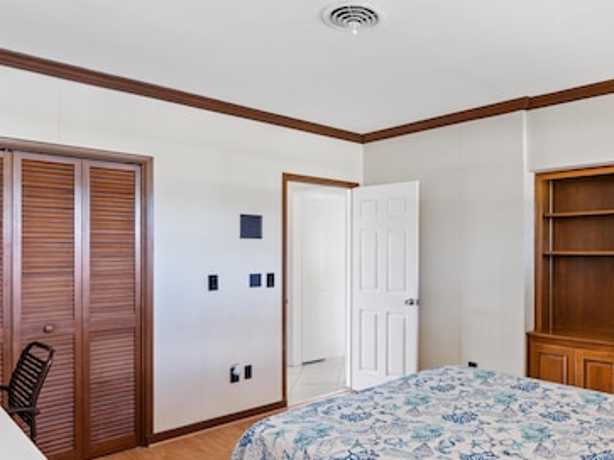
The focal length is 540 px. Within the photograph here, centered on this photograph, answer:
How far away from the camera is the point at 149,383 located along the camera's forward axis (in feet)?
12.8

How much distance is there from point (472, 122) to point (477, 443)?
2985 mm

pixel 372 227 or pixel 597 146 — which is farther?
pixel 372 227

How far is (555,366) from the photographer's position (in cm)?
364

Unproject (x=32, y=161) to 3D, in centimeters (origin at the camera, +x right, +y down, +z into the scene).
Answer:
(-162, -41, 355)

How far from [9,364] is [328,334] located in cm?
389

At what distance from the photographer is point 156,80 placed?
3787 millimetres

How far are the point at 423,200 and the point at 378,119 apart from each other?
0.81 metres

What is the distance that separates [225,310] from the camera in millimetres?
4266

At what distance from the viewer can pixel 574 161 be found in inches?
144

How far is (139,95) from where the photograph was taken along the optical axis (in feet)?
12.8

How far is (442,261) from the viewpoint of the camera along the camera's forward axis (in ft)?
14.9

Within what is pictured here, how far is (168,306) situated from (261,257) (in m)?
0.83

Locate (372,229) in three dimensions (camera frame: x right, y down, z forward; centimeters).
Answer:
(62, -1, 491)

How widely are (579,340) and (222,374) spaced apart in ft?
8.66

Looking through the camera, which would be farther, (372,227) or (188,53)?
(372,227)

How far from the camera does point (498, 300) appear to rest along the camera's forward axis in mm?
4043

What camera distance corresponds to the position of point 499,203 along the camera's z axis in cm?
406

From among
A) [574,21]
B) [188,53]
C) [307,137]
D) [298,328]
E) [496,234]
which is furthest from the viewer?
[298,328]

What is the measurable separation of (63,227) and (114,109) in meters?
0.84

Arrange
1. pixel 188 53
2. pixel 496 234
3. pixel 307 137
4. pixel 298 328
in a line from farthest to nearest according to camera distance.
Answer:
pixel 298 328 > pixel 307 137 > pixel 496 234 > pixel 188 53

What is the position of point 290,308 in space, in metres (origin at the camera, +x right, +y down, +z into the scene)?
(-0.16, 0.91, 6.33)

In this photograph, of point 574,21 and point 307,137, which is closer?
point 574,21
